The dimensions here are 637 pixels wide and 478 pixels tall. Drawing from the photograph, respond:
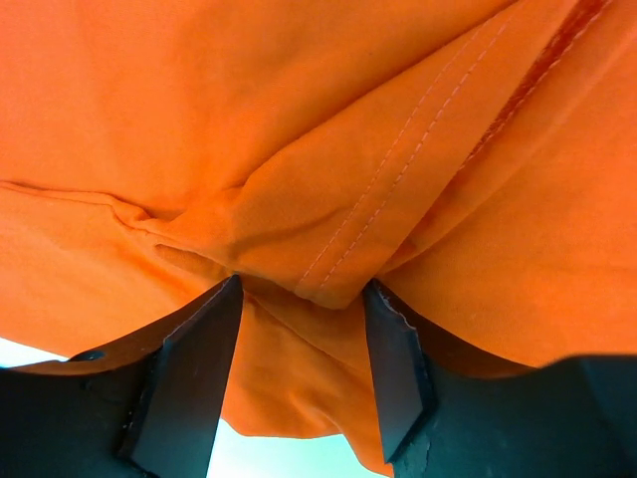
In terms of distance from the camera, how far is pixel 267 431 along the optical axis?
179 millimetres

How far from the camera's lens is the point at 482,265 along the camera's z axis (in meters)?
0.133

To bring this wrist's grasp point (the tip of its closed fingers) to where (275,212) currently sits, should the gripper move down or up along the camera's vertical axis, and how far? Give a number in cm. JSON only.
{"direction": "up", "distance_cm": 2.7}

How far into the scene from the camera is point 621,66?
0.324 ft

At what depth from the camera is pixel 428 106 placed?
0.357 feet

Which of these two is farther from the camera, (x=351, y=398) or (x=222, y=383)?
(x=351, y=398)

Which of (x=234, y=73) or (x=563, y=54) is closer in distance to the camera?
(x=563, y=54)

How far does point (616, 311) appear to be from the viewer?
0.129 meters

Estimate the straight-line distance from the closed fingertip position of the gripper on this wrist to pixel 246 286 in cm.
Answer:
2.3

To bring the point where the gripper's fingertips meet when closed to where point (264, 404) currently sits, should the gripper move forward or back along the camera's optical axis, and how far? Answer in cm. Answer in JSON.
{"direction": "forward", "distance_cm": 2.4}

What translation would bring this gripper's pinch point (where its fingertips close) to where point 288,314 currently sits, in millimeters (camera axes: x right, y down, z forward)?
(-6, 10, 3)

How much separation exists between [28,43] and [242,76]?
0.283ft

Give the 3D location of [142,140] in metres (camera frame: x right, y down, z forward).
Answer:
(-0.067, -0.040, 0.147)

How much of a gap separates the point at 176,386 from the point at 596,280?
130 mm

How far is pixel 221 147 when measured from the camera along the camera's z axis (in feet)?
0.459

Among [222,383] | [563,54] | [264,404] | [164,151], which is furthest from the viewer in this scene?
[264,404]

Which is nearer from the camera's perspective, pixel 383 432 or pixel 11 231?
pixel 383 432

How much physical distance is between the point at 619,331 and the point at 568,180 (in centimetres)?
5.9

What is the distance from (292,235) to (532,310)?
0.290 feet

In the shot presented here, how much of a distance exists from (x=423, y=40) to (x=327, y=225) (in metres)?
0.061

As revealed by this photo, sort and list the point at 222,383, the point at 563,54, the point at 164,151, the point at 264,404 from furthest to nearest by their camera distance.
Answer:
the point at 264,404, the point at 164,151, the point at 222,383, the point at 563,54

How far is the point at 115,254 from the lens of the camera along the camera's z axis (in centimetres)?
17.5

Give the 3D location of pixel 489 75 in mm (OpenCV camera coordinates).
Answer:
(45, -45, 103)

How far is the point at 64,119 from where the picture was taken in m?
0.153

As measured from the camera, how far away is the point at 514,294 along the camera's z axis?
13.5 cm

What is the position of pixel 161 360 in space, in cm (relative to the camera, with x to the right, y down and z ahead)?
(-3.0, 2.2, 7.5)

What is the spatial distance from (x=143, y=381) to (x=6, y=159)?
161mm
